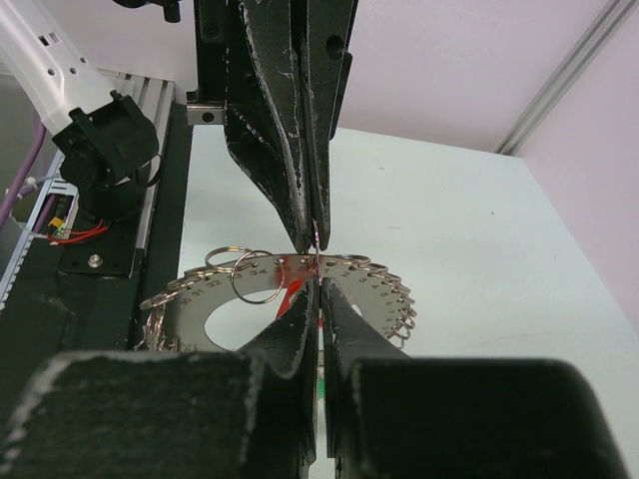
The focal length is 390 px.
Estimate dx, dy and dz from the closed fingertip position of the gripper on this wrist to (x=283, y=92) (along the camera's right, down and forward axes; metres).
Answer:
(-0.016, -0.081, 0.018)

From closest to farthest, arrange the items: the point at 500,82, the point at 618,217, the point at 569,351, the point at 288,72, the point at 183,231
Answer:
the point at 288,72 → the point at 183,231 → the point at 569,351 → the point at 618,217 → the point at 500,82

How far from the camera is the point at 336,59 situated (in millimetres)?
175

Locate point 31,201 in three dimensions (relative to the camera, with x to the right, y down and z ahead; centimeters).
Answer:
(-35.5, -5.0, 46.8)

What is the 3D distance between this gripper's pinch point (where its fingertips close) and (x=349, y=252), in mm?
425

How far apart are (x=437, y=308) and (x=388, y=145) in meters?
0.36

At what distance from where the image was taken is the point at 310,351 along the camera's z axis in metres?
0.08

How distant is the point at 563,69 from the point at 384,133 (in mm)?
364

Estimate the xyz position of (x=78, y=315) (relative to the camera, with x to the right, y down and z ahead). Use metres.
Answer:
(-0.254, 0.076, 0.400)

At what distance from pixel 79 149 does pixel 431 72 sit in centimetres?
63.6

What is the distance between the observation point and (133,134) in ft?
1.34

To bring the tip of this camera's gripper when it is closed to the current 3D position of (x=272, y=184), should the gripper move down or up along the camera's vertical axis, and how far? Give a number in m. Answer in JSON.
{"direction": "up", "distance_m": 0.046}

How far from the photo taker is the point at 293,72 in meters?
0.17

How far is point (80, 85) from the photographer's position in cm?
37.6

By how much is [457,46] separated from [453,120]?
16.5 cm

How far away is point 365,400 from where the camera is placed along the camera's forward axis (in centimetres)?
3.4

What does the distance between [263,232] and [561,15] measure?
2.119 feet

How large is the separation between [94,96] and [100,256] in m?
0.17

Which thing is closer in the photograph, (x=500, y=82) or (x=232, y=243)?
(x=232, y=243)

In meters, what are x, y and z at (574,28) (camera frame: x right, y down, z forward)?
(0.451, -0.385, 0.695)

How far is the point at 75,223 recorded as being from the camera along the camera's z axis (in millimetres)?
463

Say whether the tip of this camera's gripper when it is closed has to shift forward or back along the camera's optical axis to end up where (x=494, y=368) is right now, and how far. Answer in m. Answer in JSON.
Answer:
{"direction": "back", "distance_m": 0.116}

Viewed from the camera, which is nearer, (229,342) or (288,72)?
(288,72)

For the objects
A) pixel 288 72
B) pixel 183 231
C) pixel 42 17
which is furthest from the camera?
pixel 183 231

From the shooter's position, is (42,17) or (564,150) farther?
(564,150)

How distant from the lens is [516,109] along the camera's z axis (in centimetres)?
82.8

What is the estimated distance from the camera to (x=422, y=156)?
0.78 meters
